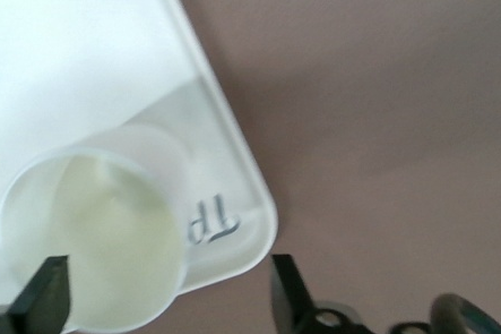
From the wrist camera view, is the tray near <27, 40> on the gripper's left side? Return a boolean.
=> true
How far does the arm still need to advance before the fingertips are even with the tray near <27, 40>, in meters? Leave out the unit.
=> 0.082
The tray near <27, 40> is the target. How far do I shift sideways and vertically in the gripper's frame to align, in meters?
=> 0.080 to the left, 0.089 up
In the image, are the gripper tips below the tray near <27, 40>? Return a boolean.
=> true
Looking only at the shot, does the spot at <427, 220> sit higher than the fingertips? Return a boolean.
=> true
